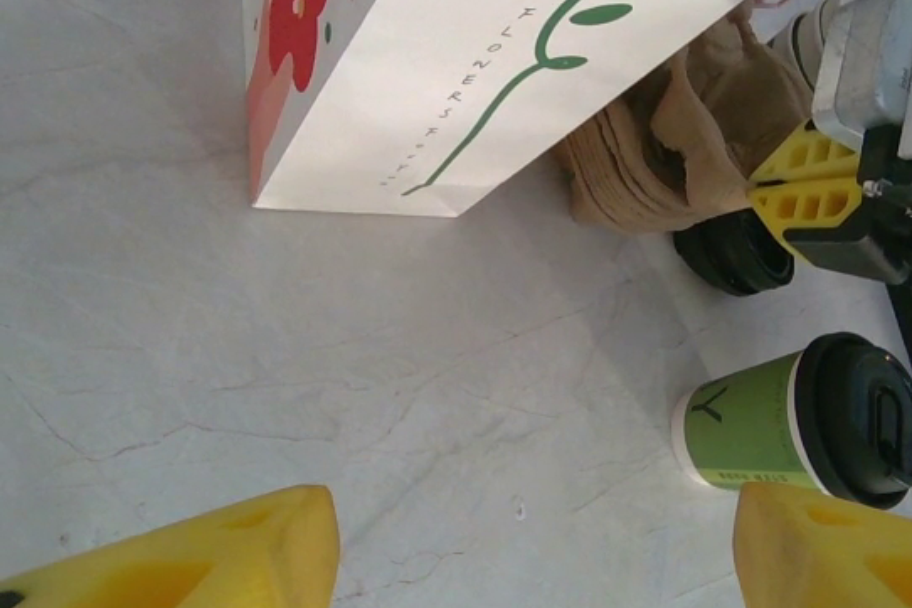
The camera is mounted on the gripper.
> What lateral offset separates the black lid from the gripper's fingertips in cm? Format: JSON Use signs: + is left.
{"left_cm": -15.8}
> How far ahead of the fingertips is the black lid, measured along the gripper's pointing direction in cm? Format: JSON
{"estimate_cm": 18.1}
